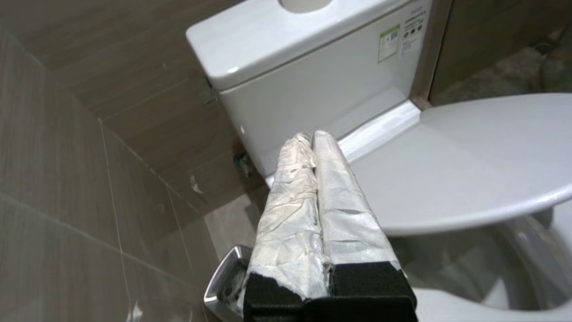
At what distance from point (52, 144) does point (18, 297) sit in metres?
0.260

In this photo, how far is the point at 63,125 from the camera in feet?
1.735

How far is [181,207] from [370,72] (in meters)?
0.700

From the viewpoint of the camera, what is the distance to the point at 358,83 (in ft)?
2.010

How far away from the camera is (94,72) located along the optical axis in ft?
2.013

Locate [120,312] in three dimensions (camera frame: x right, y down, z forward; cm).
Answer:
(-23.4, 21.3, 42.9)

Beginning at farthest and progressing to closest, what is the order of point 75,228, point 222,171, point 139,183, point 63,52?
1. point 222,171
2. point 139,183
3. point 63,52
4. point 75,228

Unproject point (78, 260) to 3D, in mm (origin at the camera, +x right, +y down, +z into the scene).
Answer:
(-272, 130, 397)

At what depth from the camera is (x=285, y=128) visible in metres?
0.611

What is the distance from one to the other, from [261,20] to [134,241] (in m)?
0.459

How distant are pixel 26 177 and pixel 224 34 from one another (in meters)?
0.346

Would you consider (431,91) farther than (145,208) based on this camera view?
Yes

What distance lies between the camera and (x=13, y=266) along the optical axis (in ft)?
0.987

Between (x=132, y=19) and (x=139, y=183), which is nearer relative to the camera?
(x=132, y=19)

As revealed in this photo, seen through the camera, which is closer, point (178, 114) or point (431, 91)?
point (178, 114)

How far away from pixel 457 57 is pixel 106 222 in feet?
3.587

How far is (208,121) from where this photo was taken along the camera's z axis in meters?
0.840

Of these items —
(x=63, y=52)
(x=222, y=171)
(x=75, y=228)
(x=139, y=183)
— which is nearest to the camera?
(x=75, y=228)

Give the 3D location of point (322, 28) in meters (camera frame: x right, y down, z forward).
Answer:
(0.055, -0.204, 0.479)

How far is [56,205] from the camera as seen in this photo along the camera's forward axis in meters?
0.408

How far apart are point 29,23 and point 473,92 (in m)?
1.268

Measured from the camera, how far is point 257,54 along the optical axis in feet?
1.535

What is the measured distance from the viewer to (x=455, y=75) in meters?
1.100
